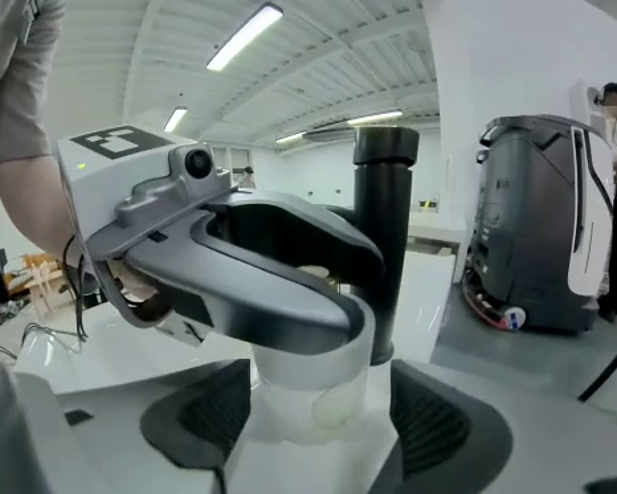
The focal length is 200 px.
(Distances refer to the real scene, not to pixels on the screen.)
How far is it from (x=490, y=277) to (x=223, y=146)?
6.195 meters

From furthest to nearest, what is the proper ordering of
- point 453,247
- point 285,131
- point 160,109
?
point 285,131
point 160,109
point 453,247

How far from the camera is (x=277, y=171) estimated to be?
18.547ft

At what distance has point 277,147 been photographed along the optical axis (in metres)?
5.436

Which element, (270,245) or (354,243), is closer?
(354,243)

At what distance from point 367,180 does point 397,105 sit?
171.14 inches

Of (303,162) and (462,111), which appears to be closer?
(462,111)

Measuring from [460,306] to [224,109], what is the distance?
4.772 metres

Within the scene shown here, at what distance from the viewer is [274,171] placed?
566.7 cm

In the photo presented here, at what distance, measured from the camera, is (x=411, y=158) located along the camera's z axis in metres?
0.110

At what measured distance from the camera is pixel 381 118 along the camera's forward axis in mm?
3629

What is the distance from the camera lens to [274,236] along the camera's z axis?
5.42 inches

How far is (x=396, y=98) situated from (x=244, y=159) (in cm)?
403.9

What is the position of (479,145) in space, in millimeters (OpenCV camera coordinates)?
(1108, -700, 1006)

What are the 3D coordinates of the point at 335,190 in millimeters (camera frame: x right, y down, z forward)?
(698, -1490, 5136)

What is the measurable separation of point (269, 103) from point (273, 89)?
1.851ft

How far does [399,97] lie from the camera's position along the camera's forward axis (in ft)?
9.463

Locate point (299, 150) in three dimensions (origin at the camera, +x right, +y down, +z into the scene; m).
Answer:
(-0.240, -2.619, 5.210)

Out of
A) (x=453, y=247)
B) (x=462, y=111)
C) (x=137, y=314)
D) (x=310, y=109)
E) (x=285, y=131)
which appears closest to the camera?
(x=137, y=314)

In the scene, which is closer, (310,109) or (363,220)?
(363,220)

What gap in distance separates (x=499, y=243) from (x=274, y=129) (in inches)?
207.09

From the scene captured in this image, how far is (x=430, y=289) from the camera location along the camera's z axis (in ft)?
0.826

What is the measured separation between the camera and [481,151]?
101.6 centimetres
